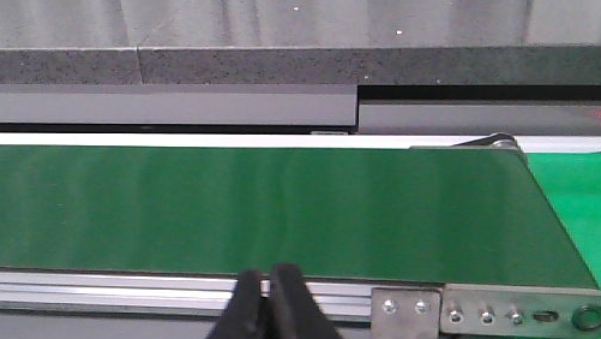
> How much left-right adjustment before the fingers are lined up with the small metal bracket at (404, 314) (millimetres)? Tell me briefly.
Looks like 68 mm right.
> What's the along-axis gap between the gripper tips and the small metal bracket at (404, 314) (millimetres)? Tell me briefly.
About 147 mm.
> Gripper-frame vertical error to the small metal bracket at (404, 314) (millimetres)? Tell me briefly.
I'd say 108 mm down.
